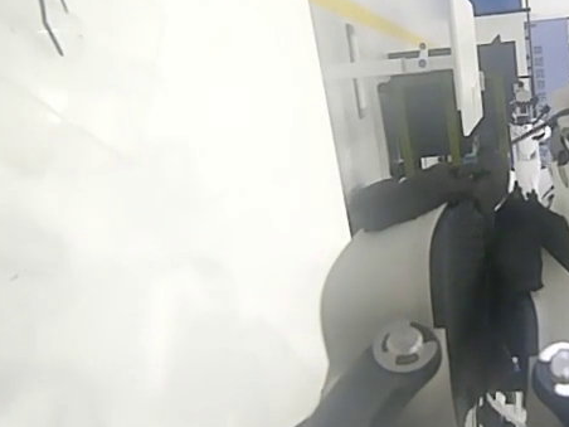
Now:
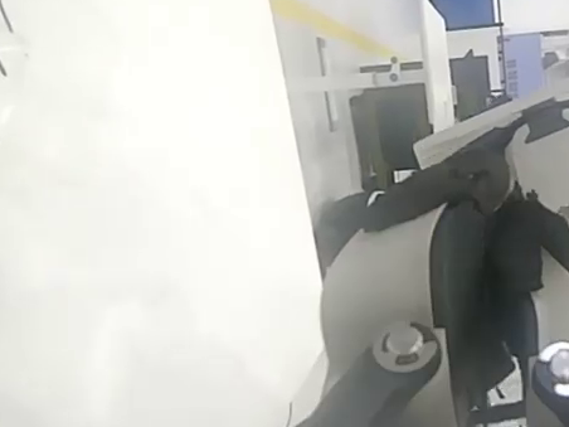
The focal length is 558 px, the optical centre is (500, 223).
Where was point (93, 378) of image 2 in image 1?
[146, 350]
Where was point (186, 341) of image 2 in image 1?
[231, 318]
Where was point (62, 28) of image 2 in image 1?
[113, 9]
